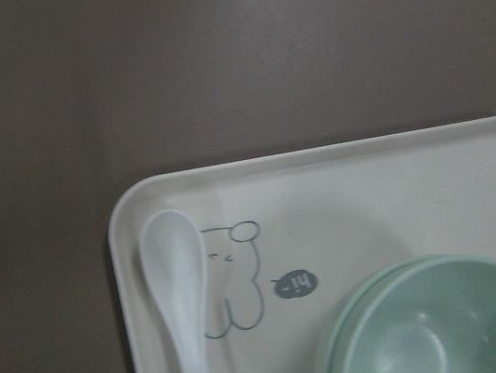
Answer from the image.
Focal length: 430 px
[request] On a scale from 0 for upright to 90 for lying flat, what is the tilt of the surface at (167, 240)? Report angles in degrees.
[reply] About 87°
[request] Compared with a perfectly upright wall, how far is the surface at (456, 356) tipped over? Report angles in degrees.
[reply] About 61°
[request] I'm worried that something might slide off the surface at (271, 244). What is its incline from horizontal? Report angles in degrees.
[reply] About 1°
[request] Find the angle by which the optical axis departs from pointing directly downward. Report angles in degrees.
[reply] About 17°
